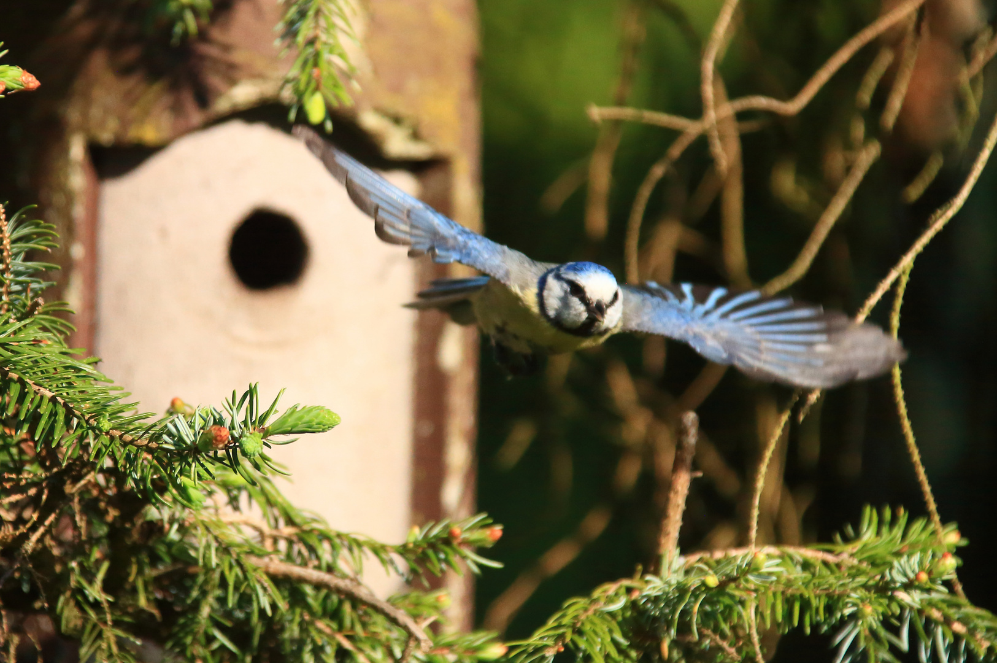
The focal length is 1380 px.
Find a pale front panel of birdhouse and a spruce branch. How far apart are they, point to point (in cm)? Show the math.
Pale front panel of birdhouse: at (267, 328), depth ≈ 52.7 cm
Spruce branch: at (346, 591), depth ≈ 40.5 cm
Difference in the image plane ≈ 8.9 cm
Depth difference = 52.7 - 40.5 = 12.2 cm
Distance = √(difference in the image plane² + depth difference²) = √(8.9² + 12.2²) = 15.1 cm
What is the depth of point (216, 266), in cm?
51.7
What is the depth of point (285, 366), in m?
0.53
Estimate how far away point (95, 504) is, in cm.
40.8
